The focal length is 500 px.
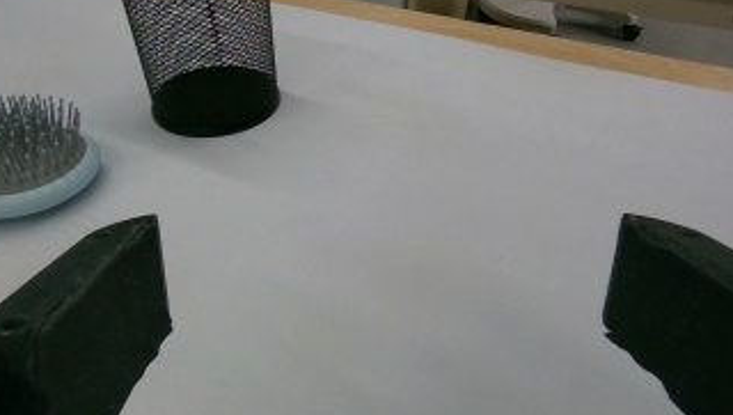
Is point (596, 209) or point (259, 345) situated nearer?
point (259, 345)

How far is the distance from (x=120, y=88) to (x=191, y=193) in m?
0.140

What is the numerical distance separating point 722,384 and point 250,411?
5.40 inches

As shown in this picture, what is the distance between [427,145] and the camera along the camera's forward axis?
290 millimetres

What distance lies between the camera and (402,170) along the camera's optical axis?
27.1cm

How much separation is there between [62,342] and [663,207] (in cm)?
26.5

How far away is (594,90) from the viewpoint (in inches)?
13.52

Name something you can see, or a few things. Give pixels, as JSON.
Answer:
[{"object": "mesh cup", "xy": [202, 26]}]

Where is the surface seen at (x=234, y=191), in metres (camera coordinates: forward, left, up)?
(0.255, 0.068, 0.008)

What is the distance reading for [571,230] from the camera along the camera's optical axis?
0.781 feet

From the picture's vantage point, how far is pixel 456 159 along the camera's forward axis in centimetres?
28.0

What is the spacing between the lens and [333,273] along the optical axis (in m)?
0.214

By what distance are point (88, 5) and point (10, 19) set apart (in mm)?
67

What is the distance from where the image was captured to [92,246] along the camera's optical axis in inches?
3.02

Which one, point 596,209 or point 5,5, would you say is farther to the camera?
point 5,5

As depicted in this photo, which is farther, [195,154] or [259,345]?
[195,154]

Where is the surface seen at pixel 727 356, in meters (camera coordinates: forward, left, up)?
(0.073, -0.051, -0.021)

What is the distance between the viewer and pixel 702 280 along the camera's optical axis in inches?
3.00
